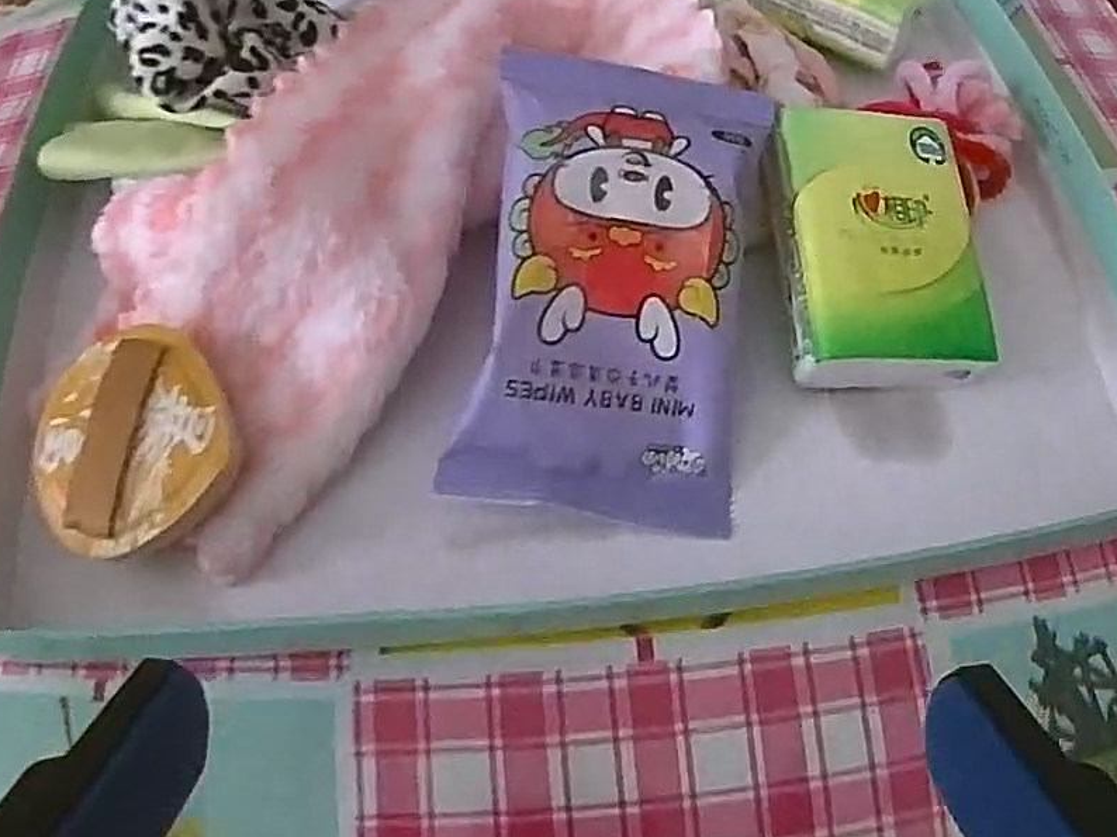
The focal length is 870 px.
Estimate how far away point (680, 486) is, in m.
0.182
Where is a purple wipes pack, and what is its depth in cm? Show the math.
Location: (601, 395)
Edge pixels: (497, 274), (735, 312)
Apparent size = √((735 - 497)² + (312 - 274)²) = 241 px
Actual size ≈ 5.0 cm
Distance from the camera = focal length × actual size / apparent size = 870 × 5.0 / 241 = 18.0 cm
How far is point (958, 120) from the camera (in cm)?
21.1
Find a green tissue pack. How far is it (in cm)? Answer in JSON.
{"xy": [875, 225], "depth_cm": 17.9}
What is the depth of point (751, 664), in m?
0.171
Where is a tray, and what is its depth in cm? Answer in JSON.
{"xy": [1086, 433], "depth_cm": 19.0}
